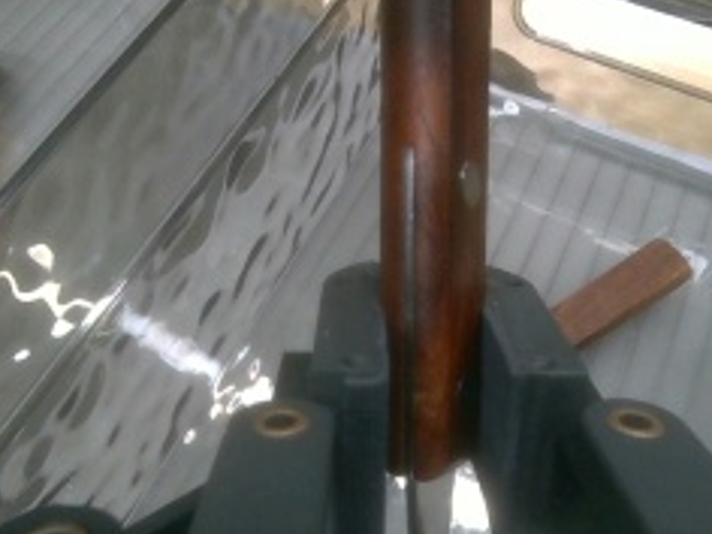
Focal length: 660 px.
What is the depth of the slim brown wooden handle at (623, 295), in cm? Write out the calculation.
Real span ≈ 1.4 cm
Endpoints: (609, 273), (635, 313)
Apparent span = sqrt((635 - 609)^2 + (313 - 273)^2) = 48 px
Distance = focal length * real span / apparent span = 660 * 1.4 / 48 = 19.2 cm
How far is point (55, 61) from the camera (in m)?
0.26
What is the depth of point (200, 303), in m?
0.17
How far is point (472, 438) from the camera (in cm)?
8.8
